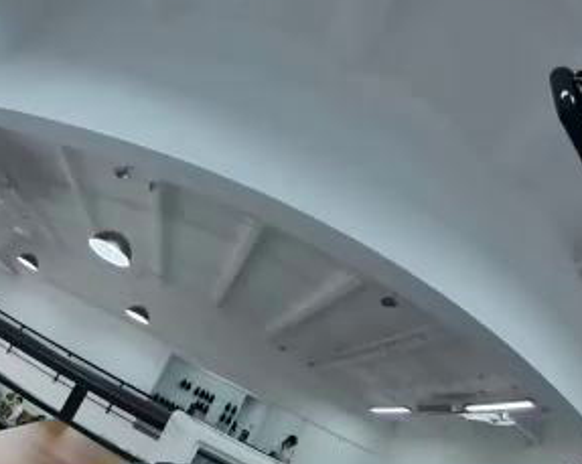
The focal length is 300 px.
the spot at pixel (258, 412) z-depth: 5.48 m
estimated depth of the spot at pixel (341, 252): 1.81 m
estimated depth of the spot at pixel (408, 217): 1.98 m
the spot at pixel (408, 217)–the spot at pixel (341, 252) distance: 0.50 m
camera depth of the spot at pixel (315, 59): 2.63 m
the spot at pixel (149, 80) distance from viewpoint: 1.88 m
